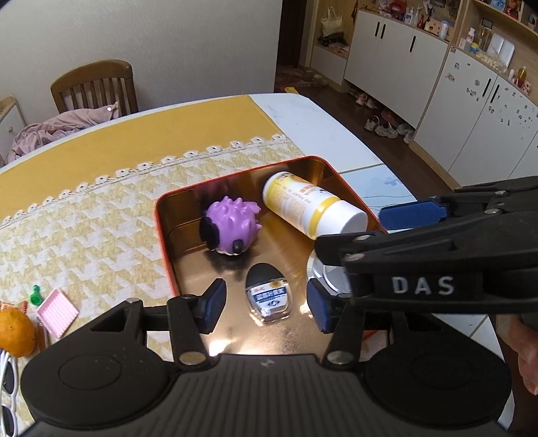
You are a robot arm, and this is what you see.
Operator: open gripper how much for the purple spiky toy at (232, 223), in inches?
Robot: I'd say 2.1 in.
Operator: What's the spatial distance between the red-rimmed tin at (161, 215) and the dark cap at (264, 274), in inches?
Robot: I get 4.3 in.
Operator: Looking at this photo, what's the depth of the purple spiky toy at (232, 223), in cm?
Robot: The camera is 21.7 cm from the purple spiky toy at (232, 223).
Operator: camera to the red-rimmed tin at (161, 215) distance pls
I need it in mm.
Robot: Close to 217 mm.
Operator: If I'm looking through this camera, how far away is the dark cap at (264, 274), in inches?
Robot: 8.6 in or so.
